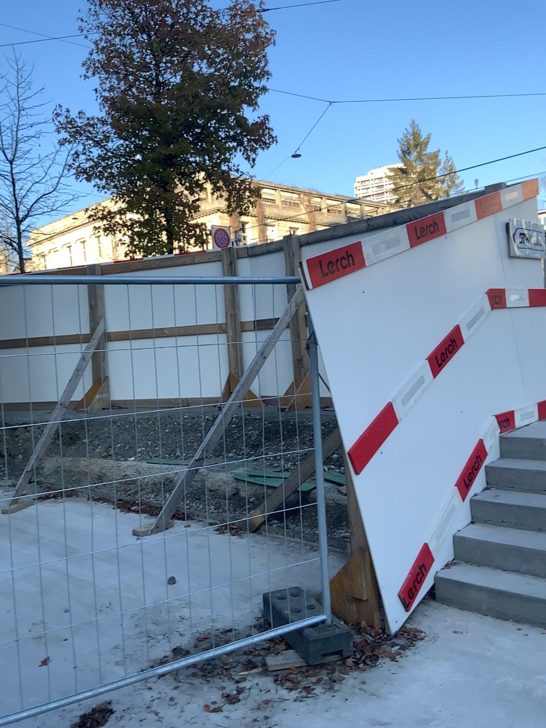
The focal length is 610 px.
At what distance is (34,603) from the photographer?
158 inches

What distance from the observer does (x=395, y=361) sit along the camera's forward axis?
367 centimetres

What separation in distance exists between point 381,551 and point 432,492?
2.31 ft

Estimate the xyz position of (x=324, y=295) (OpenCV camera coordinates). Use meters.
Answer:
(0.27, -0.31, 3.14)

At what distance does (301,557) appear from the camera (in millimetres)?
4664

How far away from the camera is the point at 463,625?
3396 mm

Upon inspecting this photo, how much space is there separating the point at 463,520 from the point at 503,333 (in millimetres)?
1549

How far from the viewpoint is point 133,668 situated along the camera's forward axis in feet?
10.5

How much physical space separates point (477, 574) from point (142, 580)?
233 cm

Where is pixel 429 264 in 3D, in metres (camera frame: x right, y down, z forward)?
(1.05, -0.61, 4.03)

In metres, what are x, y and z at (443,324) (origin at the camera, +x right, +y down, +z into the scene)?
(1.18, -0.22, 4.16)

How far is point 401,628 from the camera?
10.9 ft

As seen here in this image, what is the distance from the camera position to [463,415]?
171 inches

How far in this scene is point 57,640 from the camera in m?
3.53

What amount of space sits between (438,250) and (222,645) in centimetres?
279

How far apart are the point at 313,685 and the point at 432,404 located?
1889 mm

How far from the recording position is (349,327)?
3311 millimetres

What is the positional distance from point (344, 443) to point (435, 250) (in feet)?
5.38
